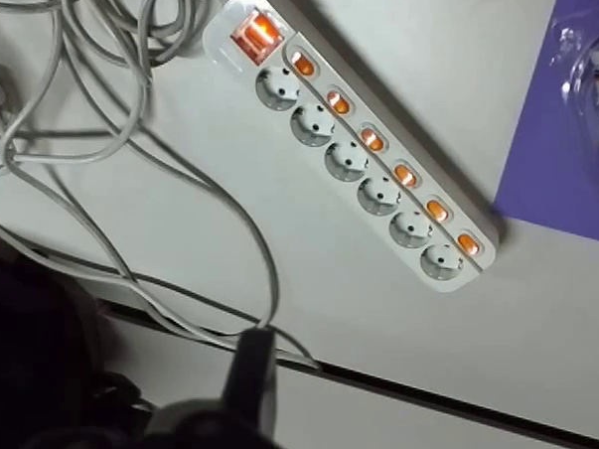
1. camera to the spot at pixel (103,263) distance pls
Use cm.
approximately 82.9 cm
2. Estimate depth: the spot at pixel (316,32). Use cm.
approximately 61.0 cm
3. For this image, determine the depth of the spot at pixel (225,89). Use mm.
approximately 675 mm
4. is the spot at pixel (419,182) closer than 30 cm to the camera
no
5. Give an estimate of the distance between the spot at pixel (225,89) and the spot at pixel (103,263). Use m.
approximately 0.273 m
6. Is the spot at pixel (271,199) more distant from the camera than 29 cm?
yes
